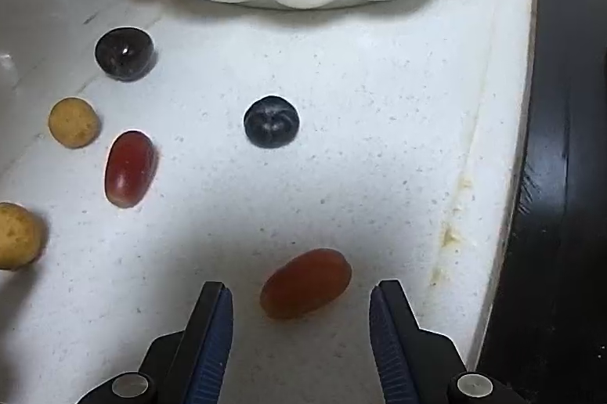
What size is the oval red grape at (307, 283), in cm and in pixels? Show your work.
True size ≈ 3.0 cm
Edge pixels: (263, 311), (346, 259)
Size in the image = √((346 - 263)² + (311 - 259)²) = 98 px
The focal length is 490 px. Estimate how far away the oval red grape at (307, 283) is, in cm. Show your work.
Distance = focal length · true size / size in the image = 490 · 3.0 / 98 = 15.0 cm
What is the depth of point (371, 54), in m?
0.232
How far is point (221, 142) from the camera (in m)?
0.198
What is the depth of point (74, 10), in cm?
28.5
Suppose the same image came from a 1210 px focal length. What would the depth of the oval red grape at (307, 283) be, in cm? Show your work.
Distance = focal length · true size / size in the image = 1210 · 3.0 / 98 = 37.0 cm
